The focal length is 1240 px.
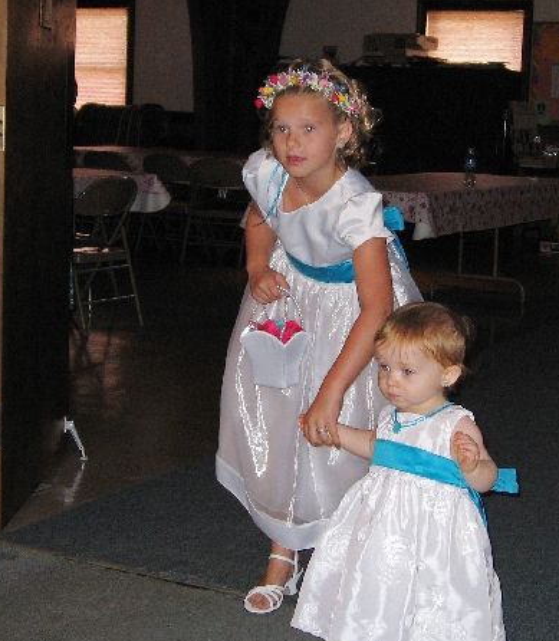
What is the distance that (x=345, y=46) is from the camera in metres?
12.0

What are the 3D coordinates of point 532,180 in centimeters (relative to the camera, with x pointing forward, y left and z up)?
(793, -163, 90)

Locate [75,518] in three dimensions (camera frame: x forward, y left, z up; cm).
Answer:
(328, 54, -52)

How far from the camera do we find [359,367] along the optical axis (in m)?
2.37

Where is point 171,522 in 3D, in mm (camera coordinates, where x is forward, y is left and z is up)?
(3278, 286, -536)

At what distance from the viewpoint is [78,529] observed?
319 cm

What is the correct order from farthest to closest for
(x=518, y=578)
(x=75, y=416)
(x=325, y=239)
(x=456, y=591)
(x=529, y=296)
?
(x=529, y=296) → (x=75, y=416) → (x=518, y=578) → (x=325, y=239) → (x=456, y=591)

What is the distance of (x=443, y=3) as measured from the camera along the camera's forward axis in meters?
11.4

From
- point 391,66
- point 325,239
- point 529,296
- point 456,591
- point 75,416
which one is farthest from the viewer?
point 391,66

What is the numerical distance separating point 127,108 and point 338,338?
9.45 metres

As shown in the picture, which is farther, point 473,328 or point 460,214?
point 460,214

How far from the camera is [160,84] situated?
12771 millimetres

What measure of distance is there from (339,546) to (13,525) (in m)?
1.28

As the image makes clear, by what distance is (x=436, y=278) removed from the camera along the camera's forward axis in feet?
26.8

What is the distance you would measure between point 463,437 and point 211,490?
1.64m

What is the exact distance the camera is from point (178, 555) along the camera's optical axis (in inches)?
118

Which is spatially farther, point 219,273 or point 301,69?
point 219,273

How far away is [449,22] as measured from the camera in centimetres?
1146

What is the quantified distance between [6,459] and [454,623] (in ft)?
4.72

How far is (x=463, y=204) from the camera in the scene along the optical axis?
22.5ft

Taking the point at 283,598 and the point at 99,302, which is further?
the point at 99,302

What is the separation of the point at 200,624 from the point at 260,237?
0.83 meters

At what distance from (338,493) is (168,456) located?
1457mm
